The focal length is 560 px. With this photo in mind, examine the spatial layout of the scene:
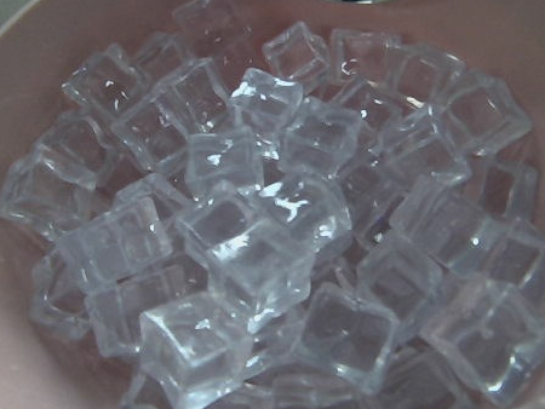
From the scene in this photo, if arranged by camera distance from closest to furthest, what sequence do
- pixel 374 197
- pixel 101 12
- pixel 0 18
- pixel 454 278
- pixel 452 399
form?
pixel 452 399 < pixel 454 278 < pixel 374 197 < pixel 101 12 < pixel 0 18

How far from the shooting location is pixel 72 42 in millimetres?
229

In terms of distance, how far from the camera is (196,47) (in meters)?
0.243

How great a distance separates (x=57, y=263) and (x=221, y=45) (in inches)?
4.45

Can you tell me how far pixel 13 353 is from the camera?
0.176 m

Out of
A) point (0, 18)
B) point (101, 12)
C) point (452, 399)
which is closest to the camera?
point (452, 399)

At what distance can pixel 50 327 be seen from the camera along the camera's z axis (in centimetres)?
20.0

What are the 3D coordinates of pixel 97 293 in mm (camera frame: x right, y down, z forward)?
(-59, 30, 192)

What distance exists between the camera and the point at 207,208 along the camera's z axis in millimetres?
197

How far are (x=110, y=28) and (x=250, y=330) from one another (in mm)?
142

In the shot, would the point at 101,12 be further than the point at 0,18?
No

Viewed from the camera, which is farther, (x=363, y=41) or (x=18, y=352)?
(x=363, y=41)

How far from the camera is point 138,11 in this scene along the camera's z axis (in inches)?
9.29

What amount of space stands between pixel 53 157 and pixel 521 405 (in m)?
0.183

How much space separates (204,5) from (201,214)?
0.324 ft

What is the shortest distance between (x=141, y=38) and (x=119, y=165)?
0.057m

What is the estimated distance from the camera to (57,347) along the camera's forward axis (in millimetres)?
196

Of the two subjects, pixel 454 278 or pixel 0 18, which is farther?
pixel 0 18

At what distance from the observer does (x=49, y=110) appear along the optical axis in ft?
0.755

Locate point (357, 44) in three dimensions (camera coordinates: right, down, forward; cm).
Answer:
(3.4, -6.5, 22.4)

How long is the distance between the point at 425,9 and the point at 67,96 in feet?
0.488

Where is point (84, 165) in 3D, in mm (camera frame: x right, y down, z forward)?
(-77, -16, 229)

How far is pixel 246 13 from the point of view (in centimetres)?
24.0
